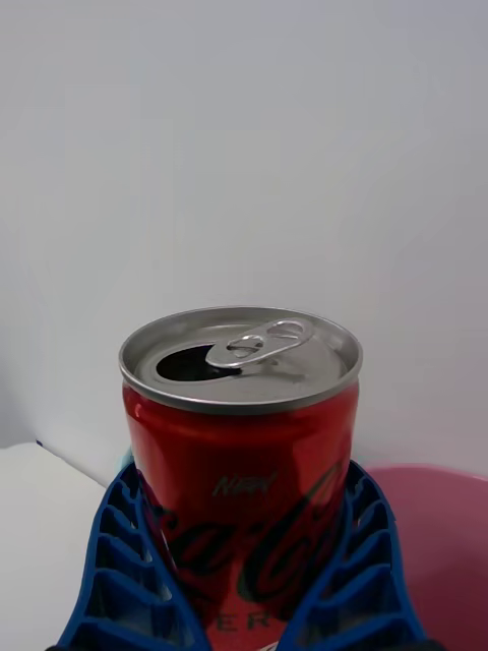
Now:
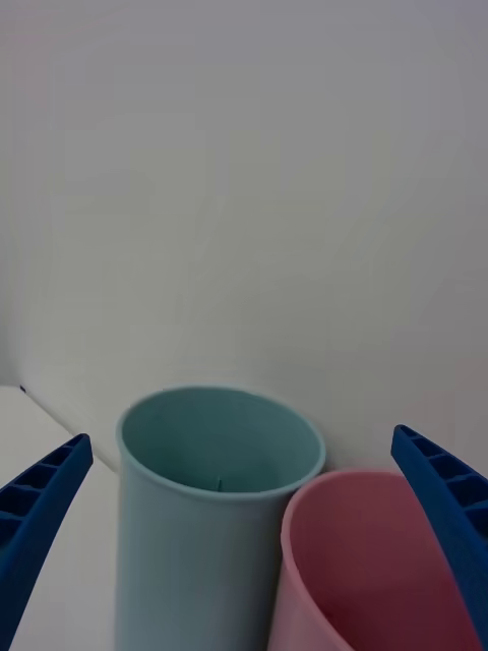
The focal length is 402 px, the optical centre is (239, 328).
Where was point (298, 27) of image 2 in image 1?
[224, 54]
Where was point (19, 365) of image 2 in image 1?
[32, 423]
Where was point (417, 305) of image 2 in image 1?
[392, 299]
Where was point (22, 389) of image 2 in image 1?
[38, 442]
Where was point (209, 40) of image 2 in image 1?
[146, 81]
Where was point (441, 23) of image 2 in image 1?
[356, 26]
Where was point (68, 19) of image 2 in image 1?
[14, 87]
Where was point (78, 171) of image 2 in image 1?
[50, 226]
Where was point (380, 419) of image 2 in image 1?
[382, 417]
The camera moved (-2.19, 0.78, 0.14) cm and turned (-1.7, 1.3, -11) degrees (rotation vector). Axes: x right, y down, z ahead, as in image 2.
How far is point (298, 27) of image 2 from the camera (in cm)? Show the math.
In image 1: (224, 54)
Lens distortion: too large to triangulate
Estimated depth ~ 31.5 cm
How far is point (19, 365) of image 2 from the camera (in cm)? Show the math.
In image 1: (32, 423)
Lens distortion: small
Without the rotation = (32, 423) rotated by (1.7, -1.3, 11) degrees = (8, 369)
Disparity in x = 8 - 19 = -11 px
Pixels from centre = 8 - 239 = -231 px
Depth = (focal length * move right - pixels from centre * move ahead) / disparity = (402 * (-2.19) - (-231) * 0.14) / (-11) = (-880.38 - (-32.34)) / (-11) = -848.04 / (-11) = 77.1 cm
